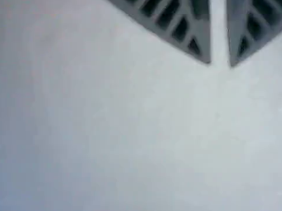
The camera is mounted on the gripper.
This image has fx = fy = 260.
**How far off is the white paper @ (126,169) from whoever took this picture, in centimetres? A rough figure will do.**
About 17 cm.

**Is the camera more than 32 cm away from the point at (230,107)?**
No.

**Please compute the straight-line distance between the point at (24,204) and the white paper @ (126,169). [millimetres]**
My estimate is 64 mm.

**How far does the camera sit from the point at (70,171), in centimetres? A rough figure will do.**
Somewhere near 17 cm.

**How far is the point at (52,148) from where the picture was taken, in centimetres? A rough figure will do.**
The camera is 17 cm from the point at (52,148).

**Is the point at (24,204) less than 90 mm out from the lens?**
No.

